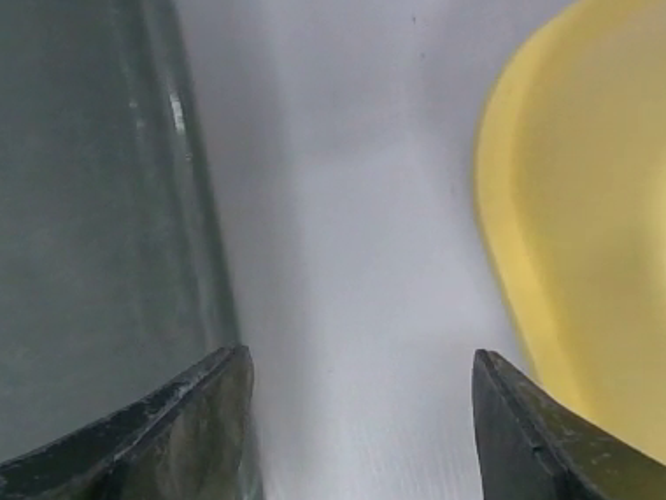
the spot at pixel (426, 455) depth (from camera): 0.317 meters.
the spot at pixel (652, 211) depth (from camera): 0.175 meters.
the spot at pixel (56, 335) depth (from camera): 0.290 meters.
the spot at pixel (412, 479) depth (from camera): 0.317 meters.
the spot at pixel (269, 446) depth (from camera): 0.307 meters.
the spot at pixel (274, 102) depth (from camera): 0.304 meters.
